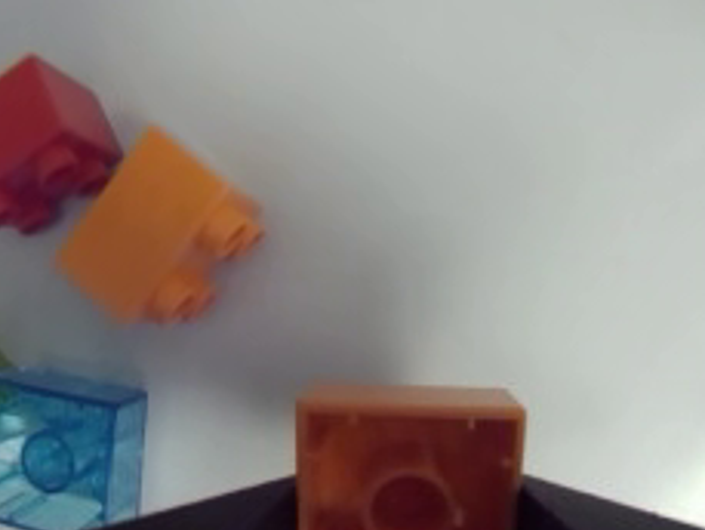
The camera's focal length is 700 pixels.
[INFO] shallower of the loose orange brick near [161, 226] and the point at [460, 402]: point at [460, 402]
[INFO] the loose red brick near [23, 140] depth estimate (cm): 12.3
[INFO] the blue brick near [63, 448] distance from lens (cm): 12.8
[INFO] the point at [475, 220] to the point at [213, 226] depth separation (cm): 2.5
